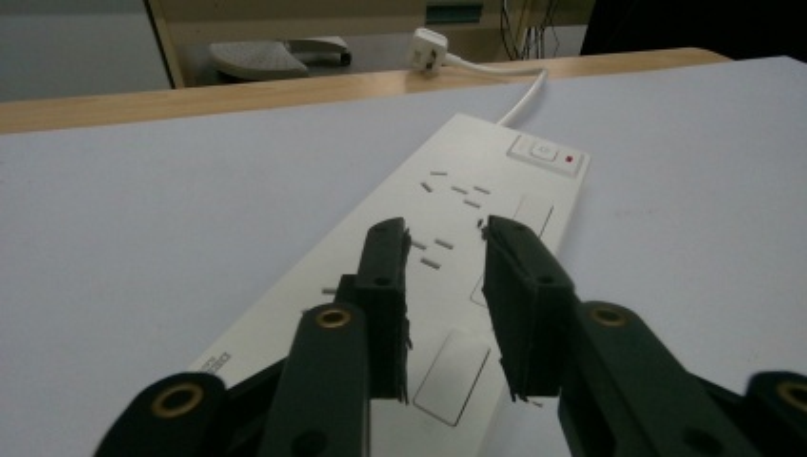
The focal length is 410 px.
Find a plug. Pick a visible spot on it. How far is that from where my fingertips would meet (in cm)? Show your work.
Where the fingertips would meet: at (439, 256), depth ≈ 11.4 cm
Plug: at (427, 50), depth ≈ 39.4 cm
Forward = object depth - fingertip depth = 39.4 - 11.4 = 28.0 cm
Right of the fingertips ≈ 1.3 cm
Down from the fingertips ≈ -17.8 cm
Distance = √(forward² + right² + down²) = √(28.0² + 1.3² + (-17.8)²) = 33.2 cm
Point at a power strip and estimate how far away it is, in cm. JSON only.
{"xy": [486, 170], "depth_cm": 21.2}
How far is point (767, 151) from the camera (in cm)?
30.4
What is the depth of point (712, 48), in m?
1.04
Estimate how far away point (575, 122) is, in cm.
31.4
